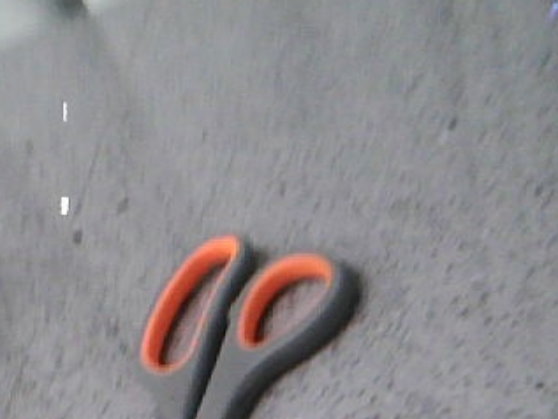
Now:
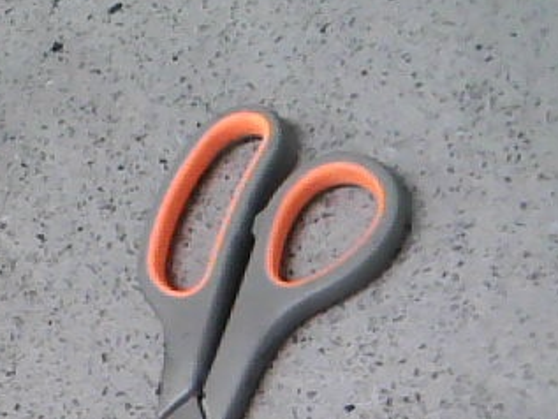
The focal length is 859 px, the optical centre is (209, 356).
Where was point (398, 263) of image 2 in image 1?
[352, 324]
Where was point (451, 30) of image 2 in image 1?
[380, 169]
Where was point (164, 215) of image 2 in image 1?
[155, 321]
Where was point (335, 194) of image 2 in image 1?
[297, 287]
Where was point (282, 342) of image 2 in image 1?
[258, 395]
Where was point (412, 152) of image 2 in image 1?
[357, 249]
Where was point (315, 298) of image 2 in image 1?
[280, 353]
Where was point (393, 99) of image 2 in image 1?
[339, 219]
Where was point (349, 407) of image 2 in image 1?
out of view
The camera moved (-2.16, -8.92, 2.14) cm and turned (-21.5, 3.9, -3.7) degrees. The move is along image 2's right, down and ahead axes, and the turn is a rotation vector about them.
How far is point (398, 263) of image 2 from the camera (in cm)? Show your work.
Same point in image 1: (352, 324)
Lens distortion: small
Corrected for the turn = (352, 324) rotated by (21.5, -3.9, 3.7) degrees = (315, -9)
Parallax in y = -9 − 263 = -272 px
Pixels from centre = -9 − 356 = -365 px
Depth = (focal length × move down − pixels from centre × move ahead) / parallax = (859 × (-8.92) − (-365) × 2.14) / (-272) = (-7662.28 − (-781.1)) / (-272) = -6881.18 / (-272) = 25.3 cm
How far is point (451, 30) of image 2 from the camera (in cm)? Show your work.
Same point in image 1: (380, 169)
Lens distortion: small
Corrected for the turn = (380, 169) rotated by (21.5, -3.9, 3.7) degrees = (368, -201)
Parallax in y = -201 − 30 = -231 px
Pixels from centre = -201 − 356 = -557 px
Depth = (focal length × move down − pixels from centre × move ahead) / parallax = (859 × (-8.92) − (-557) × 2.14) / (-231) = (-7662.28 − (-1191.98)) / (-231) = -6470.3 / (-231) = 28.0 cm
